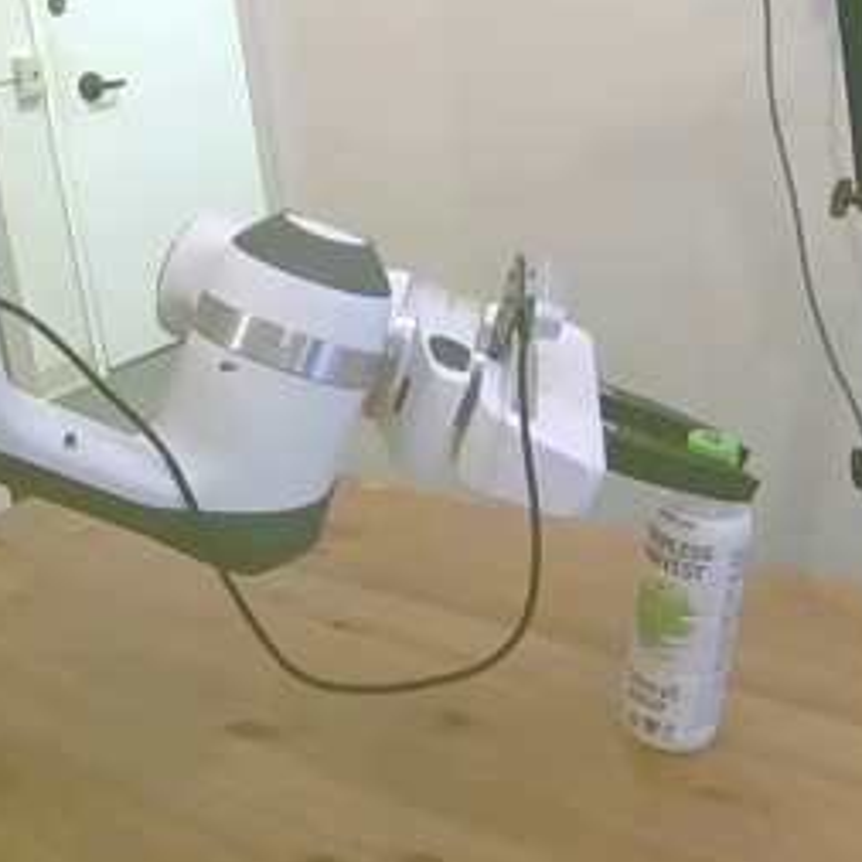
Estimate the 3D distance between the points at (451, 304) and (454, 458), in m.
0.095
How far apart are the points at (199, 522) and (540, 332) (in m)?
0.276
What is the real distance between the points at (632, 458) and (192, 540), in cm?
25.5
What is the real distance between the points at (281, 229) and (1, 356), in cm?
15.8
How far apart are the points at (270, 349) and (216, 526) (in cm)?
9.0
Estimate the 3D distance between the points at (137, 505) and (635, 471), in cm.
28.6
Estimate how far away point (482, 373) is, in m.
0.717
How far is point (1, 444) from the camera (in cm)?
58.2
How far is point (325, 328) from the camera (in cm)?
64.7
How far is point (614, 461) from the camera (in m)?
0.749
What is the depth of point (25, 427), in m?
0.586
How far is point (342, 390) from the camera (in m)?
0.661
